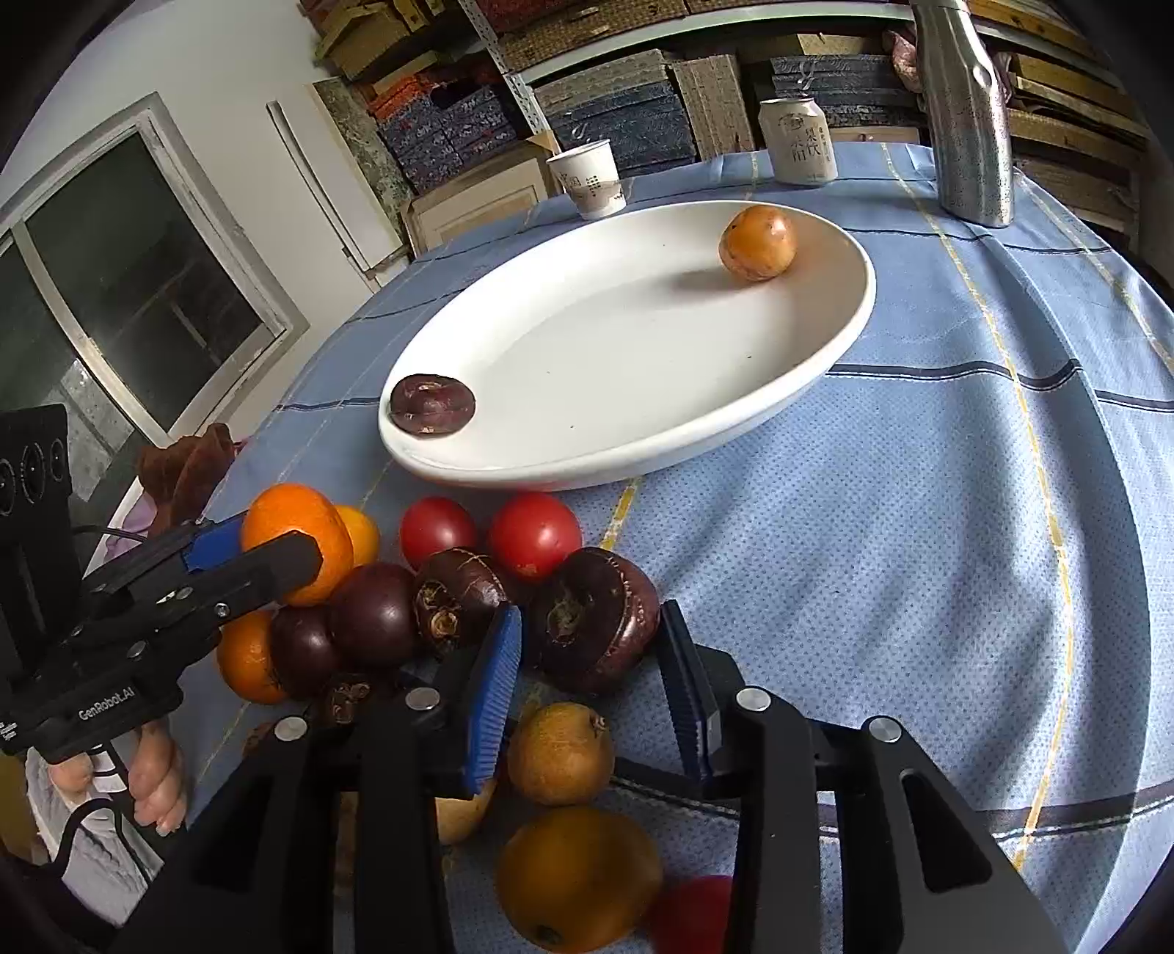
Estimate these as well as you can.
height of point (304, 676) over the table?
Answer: 2.3 cm
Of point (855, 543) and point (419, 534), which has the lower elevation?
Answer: Point (855, 543)
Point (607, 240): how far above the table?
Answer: 2.3 cm
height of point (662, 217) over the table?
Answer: 2.8 cm
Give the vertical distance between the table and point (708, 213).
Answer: 2.8 cm
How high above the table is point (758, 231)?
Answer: 3.8 cm
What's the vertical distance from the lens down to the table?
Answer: 12.1 cm
